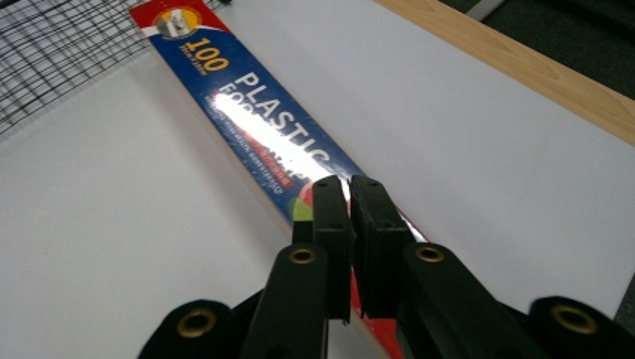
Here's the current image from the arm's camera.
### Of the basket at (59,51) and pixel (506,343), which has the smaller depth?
That's pixel (506,343).

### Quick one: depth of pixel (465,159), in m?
About 0.250 meters.

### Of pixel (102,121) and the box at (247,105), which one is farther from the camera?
Looks like pixel (102,121).

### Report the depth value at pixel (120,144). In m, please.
Roughly 0.253 meters.

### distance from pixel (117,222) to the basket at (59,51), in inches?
7.4 inches

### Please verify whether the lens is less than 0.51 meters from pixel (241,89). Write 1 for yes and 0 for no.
1

